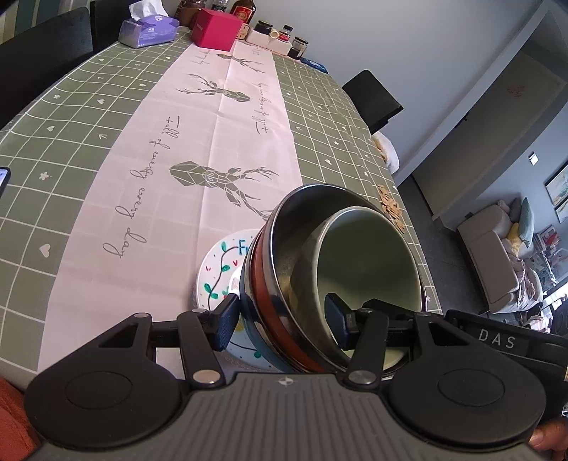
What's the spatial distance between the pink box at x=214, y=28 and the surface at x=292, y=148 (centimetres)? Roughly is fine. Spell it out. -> fifty-three centimetres
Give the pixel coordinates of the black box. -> not in view
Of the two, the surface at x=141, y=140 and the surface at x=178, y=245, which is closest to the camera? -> the surface at x=178, y=245
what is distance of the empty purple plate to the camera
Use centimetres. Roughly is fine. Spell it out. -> not in frame
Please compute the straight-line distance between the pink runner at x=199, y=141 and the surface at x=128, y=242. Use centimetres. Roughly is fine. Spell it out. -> twenty centimetres
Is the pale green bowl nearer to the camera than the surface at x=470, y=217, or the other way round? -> the pale green bowl
